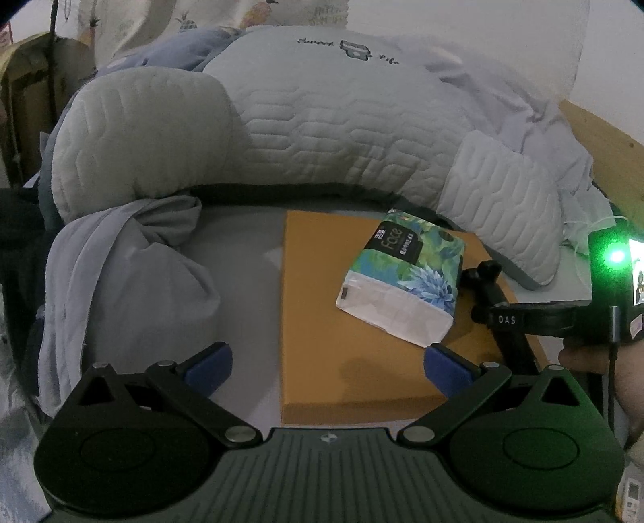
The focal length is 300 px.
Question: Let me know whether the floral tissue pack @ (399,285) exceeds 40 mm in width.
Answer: Yes.

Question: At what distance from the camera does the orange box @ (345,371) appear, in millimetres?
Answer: 224 mm.

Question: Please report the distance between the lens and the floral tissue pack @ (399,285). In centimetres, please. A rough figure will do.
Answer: 23 cm.

